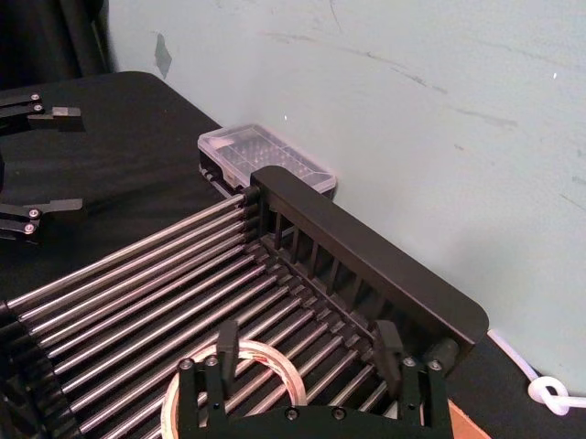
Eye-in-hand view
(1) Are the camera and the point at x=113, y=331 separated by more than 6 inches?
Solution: yes
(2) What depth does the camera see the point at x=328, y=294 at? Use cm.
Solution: about 31.0 centimetres
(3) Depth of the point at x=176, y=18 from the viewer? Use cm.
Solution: about 55.8 centimetres
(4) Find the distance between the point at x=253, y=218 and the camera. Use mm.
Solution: about 339 millimetres
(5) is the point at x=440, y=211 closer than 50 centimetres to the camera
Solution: yes
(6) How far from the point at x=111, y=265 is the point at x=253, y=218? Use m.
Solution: about 0.129 metres
